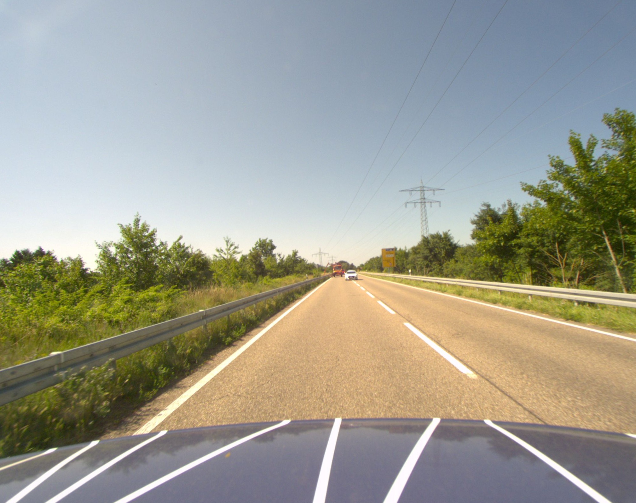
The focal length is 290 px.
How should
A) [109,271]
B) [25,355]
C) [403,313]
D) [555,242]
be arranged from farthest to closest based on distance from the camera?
[555,242], [109,271], [403,313], [25,355]

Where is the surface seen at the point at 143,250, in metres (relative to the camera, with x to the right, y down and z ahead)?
(-8.90, 0.04, 15.75)

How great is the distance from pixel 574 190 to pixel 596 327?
9120 mm

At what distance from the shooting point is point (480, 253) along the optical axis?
2418 centimetres

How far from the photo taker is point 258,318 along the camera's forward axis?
9.32m

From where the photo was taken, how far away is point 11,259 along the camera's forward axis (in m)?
76.7

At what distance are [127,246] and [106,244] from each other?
2.85 ft

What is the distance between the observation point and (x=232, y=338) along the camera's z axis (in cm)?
669

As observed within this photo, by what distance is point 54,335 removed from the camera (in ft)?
25.3

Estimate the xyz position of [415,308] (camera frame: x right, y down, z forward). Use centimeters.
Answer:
(399, 233, 1139)

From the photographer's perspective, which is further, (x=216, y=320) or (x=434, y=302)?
(x=434, y=302)

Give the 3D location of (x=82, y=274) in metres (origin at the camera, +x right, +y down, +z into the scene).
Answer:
(-10.46, 1.07, 13.83)

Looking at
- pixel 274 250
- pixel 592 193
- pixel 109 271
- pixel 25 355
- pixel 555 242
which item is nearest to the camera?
pixel 25 355

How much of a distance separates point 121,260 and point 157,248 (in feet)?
15.2

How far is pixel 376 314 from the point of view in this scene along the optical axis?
34.5 feet

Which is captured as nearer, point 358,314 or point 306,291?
point 358,314

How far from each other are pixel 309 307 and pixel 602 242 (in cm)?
1366

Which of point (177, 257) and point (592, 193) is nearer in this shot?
point (592, 193)

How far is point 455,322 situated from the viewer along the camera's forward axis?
27.4ft

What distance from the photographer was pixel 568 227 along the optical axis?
1281 centimetres

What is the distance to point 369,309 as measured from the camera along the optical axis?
39.0ft

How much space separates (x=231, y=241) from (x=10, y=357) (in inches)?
854

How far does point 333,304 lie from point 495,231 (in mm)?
15825
